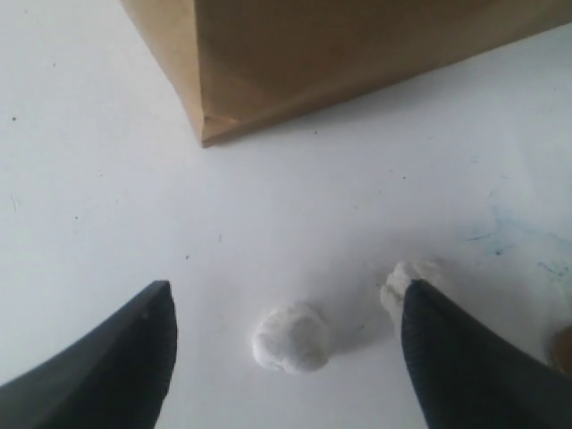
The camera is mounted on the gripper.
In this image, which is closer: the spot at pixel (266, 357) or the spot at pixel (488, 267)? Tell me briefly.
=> Should be the spot at pixel (266, 357).
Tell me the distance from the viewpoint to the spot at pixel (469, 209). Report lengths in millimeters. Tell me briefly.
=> Roughly 175 millimeters.
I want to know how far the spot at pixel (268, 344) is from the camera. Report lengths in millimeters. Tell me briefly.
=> The depth is 138 millimeters.
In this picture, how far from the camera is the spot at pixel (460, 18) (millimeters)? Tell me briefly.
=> Close to 144 millimeters.
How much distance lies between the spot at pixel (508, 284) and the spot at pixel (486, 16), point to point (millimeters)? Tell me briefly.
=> Approximately 98 millimeters.
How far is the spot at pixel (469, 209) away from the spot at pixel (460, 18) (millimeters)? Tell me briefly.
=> approx 72 millimeters
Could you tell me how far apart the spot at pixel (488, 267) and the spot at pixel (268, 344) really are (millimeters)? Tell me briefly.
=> Looks like 91 millimeters.
